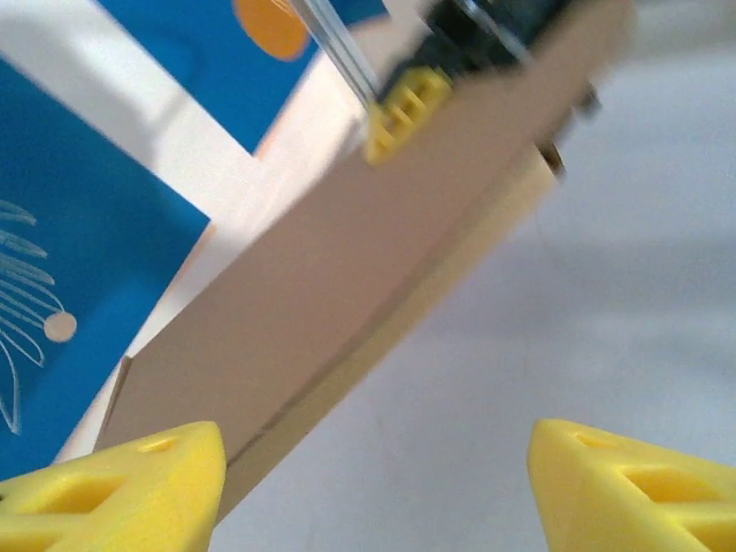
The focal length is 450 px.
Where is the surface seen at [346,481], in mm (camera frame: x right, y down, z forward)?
(-23, 218, 476)

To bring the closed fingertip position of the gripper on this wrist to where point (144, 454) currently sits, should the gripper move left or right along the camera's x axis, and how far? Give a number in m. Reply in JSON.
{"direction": "left", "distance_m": 0.039}

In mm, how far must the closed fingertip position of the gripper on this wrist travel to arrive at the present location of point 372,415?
426

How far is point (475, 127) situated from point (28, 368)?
58.6 centimetres

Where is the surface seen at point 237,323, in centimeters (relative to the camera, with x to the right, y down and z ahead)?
(-7.3, 2.7, 25.0)

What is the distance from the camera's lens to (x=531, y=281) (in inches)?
18.97

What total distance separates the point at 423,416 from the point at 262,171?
47.9 cm

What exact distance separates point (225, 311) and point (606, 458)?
0.239 metres

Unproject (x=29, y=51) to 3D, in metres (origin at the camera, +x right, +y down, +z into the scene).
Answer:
(-0.380, -0.251, 0.502)

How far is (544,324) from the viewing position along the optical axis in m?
0.448

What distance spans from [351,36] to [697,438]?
2.524ft

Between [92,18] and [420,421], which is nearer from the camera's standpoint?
[420,421]

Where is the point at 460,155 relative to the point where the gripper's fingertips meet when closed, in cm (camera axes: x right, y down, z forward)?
(3.9, -8.8, 10.7)

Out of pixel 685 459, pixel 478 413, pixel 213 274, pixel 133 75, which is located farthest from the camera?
pixel 213 274

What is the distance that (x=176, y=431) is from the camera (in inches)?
3.37

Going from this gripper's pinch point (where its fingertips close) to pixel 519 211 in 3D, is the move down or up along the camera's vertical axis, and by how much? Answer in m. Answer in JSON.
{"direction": "up", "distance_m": 0.061}

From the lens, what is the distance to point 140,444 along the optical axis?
0.080m

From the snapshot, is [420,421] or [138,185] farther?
[138,185]

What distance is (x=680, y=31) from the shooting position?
0.554 meters

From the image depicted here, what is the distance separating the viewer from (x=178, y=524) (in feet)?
0.245

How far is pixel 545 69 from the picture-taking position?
19.5 centimetres

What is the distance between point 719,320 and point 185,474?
1.417 ft

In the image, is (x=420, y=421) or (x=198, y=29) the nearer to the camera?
(x=420, y=421)

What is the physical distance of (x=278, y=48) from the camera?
741 millimetres

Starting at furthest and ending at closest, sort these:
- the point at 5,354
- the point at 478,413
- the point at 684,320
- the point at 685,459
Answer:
the point at 5,354 > the point at 478,413 > the point at 684,320 > the point at 685,459

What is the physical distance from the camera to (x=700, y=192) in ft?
1.416

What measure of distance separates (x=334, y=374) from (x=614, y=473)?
0.117 m
